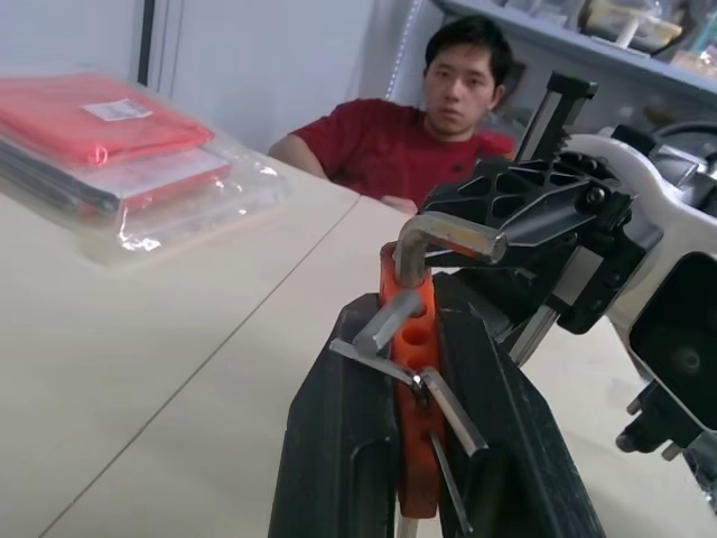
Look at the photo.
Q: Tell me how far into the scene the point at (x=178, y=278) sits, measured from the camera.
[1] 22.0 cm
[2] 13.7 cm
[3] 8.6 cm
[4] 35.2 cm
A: 4
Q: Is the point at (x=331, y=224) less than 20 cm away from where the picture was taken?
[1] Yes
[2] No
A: 2
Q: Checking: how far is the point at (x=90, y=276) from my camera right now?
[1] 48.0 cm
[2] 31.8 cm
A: 2
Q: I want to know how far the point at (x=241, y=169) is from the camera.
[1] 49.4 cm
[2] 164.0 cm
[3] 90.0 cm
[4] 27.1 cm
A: 1
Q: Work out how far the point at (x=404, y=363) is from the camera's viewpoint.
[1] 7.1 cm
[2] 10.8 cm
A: 1
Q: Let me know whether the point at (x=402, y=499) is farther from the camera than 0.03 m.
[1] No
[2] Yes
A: 2
